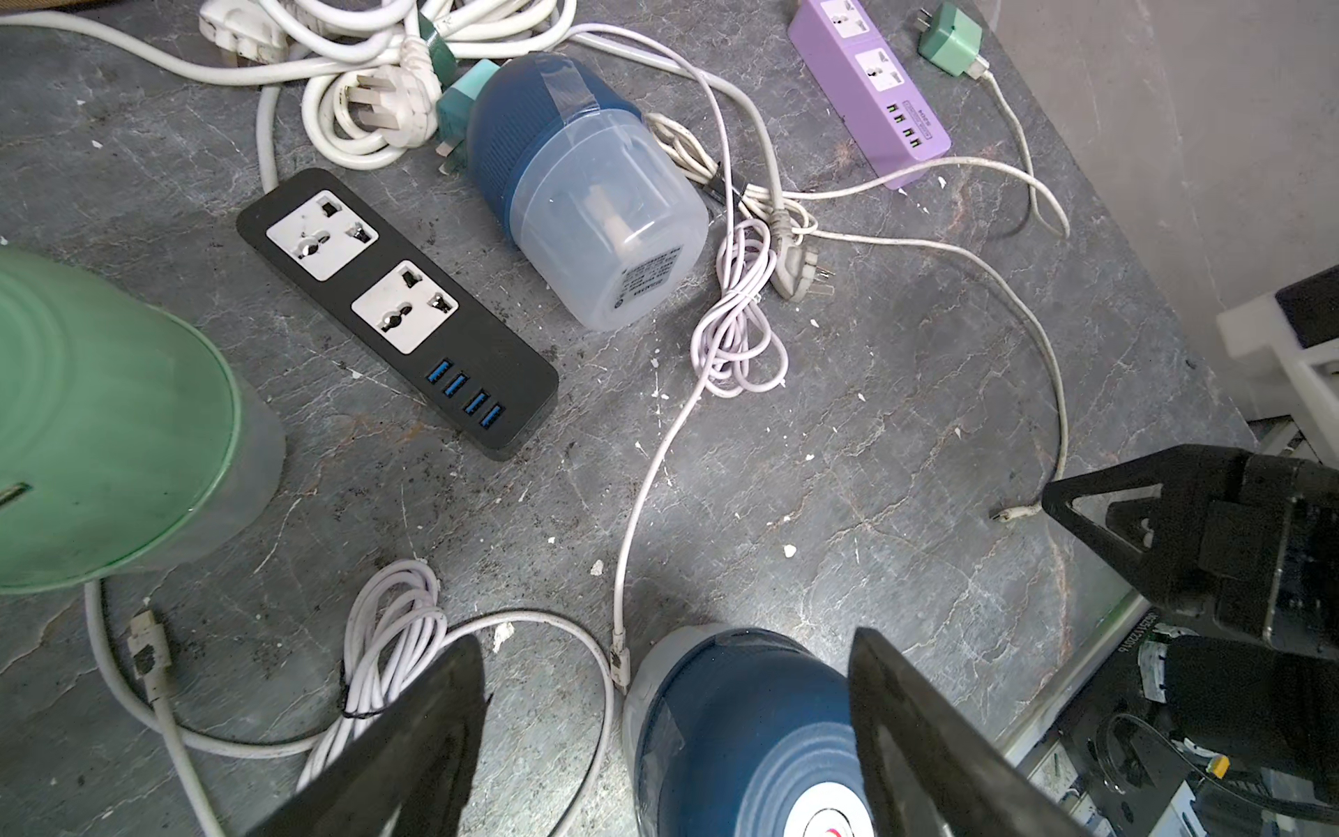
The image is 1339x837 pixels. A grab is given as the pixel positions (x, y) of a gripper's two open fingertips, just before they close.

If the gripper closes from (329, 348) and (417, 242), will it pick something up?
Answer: Yes

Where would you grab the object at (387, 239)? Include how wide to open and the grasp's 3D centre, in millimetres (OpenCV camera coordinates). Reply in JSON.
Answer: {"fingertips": [[351, 367], [472, 292]], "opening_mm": 68, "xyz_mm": [-130, -35, 242]}

